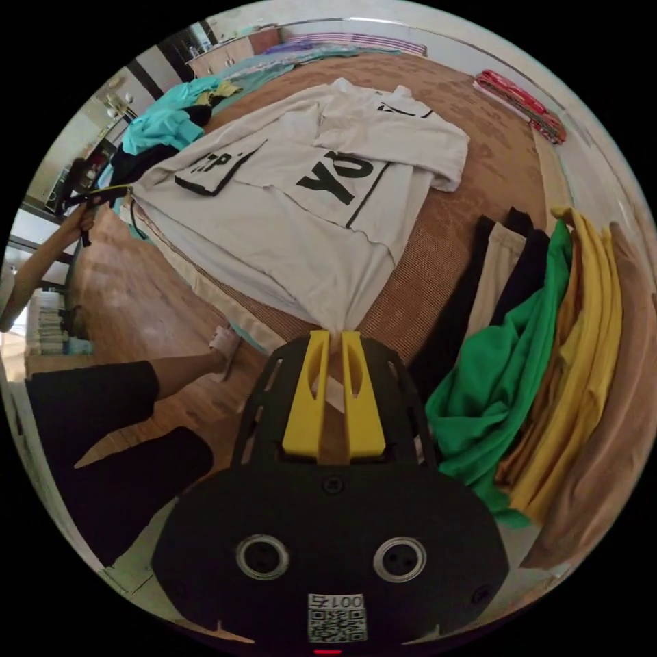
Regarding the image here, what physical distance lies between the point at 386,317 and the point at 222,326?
0.874 metres

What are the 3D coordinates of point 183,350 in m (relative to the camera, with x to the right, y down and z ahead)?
(-0.808, 0.074, 0.877)

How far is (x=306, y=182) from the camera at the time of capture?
8.36 inches

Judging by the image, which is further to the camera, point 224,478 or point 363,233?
point 363,233

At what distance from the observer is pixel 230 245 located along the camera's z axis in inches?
8.29

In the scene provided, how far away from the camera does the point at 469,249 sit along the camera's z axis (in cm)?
21.0

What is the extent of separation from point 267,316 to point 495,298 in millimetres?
272

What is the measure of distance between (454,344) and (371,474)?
190 mm

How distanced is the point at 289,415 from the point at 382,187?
10.87 inches

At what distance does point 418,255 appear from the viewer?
21.5 centimetres

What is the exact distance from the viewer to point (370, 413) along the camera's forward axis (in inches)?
2.79

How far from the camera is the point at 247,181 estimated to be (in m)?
0.222

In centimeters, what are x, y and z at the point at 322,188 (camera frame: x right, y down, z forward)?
(-1.1, -19.6, 21.0)

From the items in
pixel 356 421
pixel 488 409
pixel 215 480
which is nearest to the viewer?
pixel 215 480

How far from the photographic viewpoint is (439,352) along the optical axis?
193 millimetres

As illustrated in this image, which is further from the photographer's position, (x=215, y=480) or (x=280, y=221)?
(x=280, y=221)

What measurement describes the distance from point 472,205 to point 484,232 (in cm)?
6.2

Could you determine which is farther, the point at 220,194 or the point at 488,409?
the point at 220,194

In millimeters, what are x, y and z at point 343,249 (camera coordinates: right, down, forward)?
(15, -97, 200)

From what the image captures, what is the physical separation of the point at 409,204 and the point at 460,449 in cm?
27.6

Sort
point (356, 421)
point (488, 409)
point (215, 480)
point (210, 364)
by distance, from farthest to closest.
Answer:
point (210, 364)
point (488, 409)
point (356, 421)
point (215, 480)

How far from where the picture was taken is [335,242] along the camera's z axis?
201 mm

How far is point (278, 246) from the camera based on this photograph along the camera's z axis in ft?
0.674
